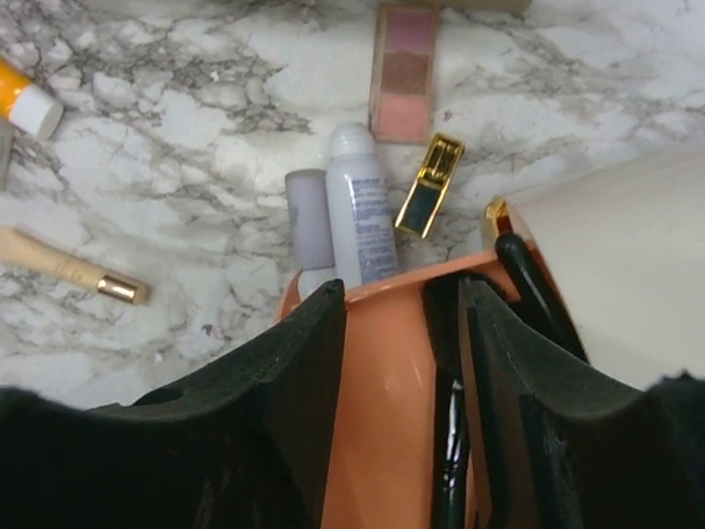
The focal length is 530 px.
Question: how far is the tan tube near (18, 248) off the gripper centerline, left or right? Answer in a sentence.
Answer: The TCP must translate sideways to align with the tan tube near (18, 248), by 32 cm to the left.

